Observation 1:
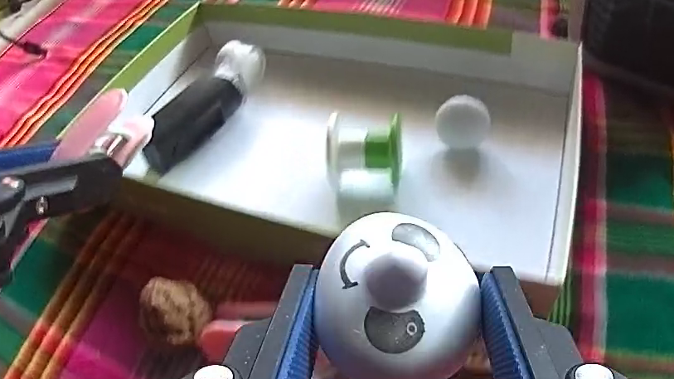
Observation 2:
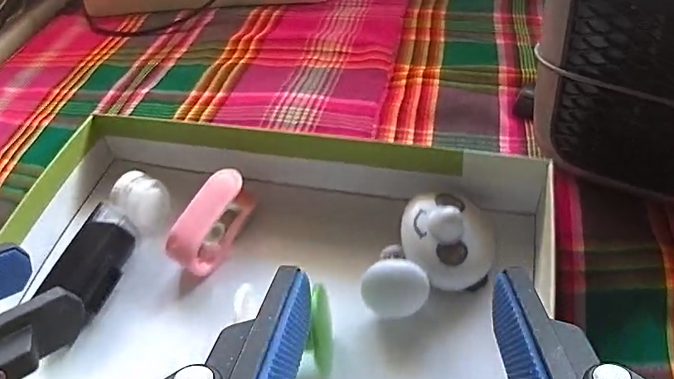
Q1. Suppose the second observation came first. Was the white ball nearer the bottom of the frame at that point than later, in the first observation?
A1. Yes

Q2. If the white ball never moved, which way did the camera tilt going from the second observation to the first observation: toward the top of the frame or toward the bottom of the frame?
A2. Toward the bottom of the frame

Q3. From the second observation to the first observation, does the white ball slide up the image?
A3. Yes

